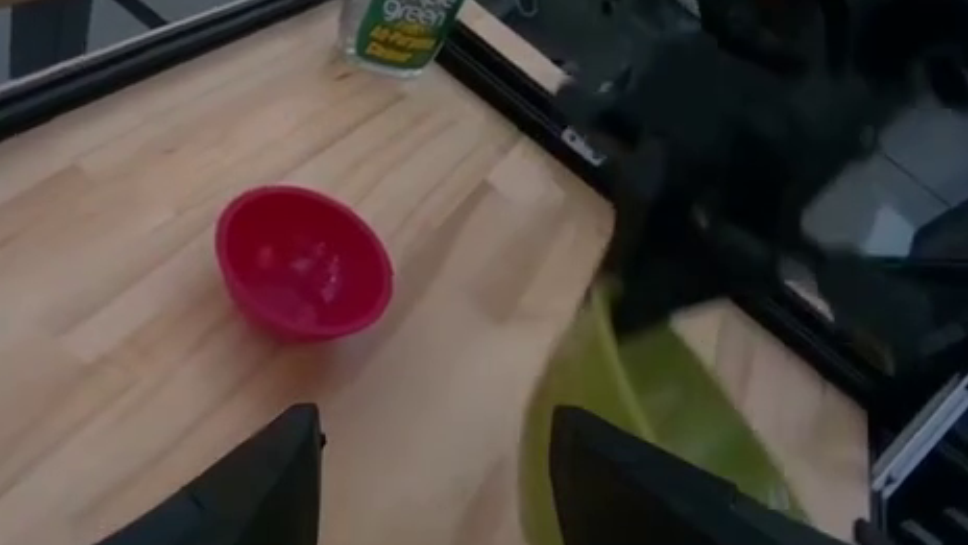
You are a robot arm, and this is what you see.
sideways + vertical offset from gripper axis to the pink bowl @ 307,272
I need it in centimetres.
left by 6.9 cm and down by 7.3 cm
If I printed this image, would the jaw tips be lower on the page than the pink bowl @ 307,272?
yes
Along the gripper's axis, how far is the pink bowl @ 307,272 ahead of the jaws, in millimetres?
roughly 365 mm
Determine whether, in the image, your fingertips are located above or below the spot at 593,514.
above
